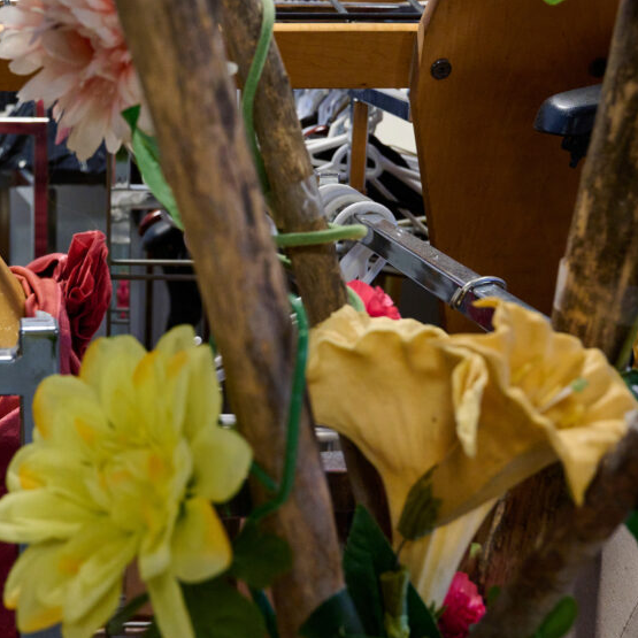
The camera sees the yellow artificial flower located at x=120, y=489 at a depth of 65.4 cm.
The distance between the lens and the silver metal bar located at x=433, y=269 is 103.4 cm.
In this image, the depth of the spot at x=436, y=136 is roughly 128.3 cm.
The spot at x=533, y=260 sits 135.4 cm from the camera.
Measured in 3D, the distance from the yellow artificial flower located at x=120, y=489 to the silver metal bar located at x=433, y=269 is 45.8 cm.
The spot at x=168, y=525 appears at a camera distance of 64.2 cm.
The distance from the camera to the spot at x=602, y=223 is 72.3 cm.
